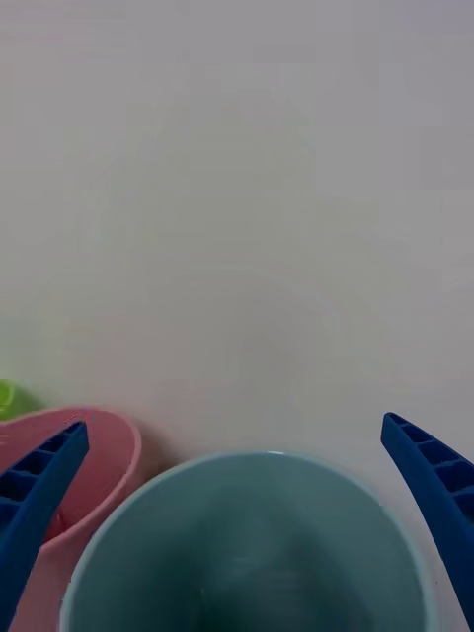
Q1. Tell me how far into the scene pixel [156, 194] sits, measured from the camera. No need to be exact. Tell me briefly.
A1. The depth is 25 cm.

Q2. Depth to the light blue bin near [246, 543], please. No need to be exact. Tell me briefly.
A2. Somewhere near 27 cm.

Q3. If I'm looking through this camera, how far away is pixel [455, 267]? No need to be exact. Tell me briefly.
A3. Roughly 19 cm from the viewpoint.

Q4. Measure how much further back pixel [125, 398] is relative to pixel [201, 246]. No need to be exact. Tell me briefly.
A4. 8 cm, approximately.

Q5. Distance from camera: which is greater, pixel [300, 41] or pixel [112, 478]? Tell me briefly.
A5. It would be pixel [112, 478].

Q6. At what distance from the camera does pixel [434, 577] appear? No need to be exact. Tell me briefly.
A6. It's 25 cm away.

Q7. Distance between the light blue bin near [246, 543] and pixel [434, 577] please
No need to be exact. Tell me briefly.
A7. About 12 cm.

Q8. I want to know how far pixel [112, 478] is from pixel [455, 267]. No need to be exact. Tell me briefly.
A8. Estimated: 32 cm.

